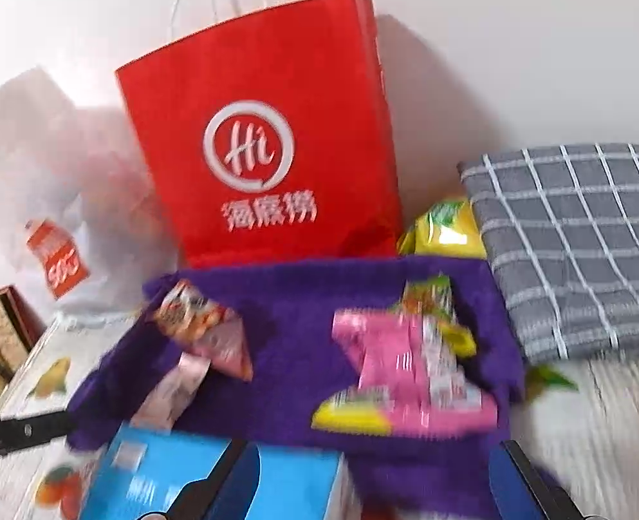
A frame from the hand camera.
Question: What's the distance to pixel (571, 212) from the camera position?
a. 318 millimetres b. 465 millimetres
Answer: a

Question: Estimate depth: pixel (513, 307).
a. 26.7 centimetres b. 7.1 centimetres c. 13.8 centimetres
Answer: a

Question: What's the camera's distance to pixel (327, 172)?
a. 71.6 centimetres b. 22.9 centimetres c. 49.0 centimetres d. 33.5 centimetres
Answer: d

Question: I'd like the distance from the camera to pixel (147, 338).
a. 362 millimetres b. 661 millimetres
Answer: a

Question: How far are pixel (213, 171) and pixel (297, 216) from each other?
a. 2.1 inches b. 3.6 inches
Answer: b

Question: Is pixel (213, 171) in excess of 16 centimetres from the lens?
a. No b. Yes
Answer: b

